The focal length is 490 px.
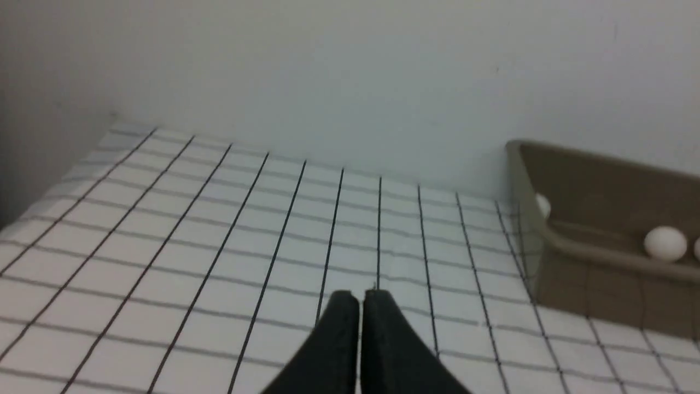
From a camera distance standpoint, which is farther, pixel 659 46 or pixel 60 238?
pixel 659 46

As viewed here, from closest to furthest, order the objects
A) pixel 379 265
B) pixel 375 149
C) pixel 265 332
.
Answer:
pixel 265 332 → pixel 379 265 → pixel 375 149

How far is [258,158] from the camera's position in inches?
23.21

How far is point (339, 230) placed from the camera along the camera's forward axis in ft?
1.66

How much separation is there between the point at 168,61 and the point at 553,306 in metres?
0.48

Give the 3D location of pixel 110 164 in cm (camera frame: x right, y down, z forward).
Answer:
(-24.6, -4.0, 50.8)

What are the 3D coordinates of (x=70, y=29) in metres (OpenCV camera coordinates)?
(-0.310, -0.192, 0.549)

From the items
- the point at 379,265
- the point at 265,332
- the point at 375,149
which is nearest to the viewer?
the point at 265,332

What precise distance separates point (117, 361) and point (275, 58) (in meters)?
0.35

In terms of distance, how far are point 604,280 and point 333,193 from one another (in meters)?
0.28

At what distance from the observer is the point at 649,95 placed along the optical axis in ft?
1.75

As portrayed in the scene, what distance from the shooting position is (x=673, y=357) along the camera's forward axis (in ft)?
1.51

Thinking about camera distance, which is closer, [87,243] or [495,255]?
[87,243]

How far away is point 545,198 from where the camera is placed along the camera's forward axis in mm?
590

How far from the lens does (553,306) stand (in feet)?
1.54

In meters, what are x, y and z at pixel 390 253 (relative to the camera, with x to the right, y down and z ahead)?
(0.039, 0.050, 0.492)

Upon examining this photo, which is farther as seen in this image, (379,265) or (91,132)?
(91,132)

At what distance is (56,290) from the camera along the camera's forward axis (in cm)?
35.6

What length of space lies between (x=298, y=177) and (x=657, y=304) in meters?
0.38

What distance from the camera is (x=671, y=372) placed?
0.44m

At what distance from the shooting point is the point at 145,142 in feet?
1.83

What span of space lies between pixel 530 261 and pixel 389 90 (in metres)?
0.24

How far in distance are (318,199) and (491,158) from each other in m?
0.21
